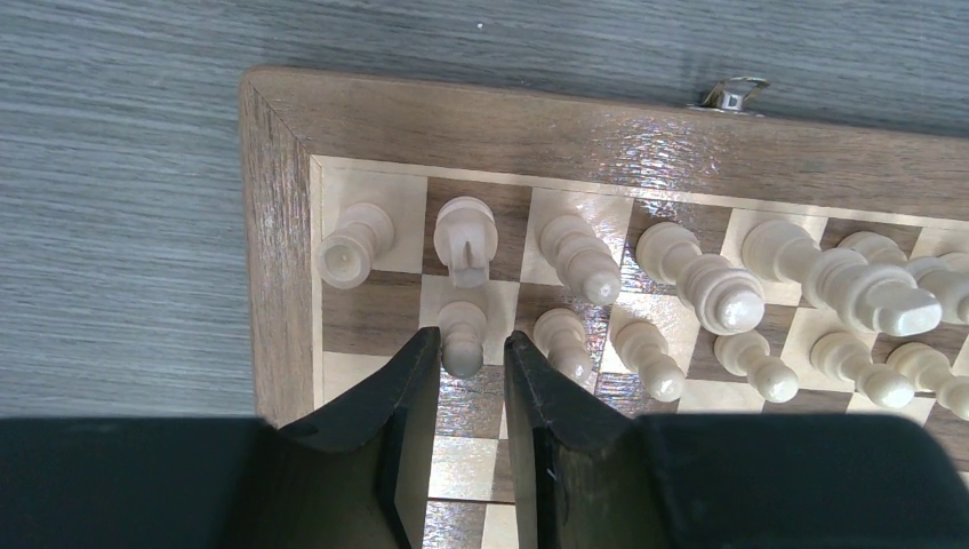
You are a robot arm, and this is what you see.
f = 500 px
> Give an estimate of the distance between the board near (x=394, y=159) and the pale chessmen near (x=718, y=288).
9.1 cm.
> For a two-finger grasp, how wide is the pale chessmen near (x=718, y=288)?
1.4 cm.
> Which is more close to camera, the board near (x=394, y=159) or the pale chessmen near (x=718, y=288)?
The pale chessmen.
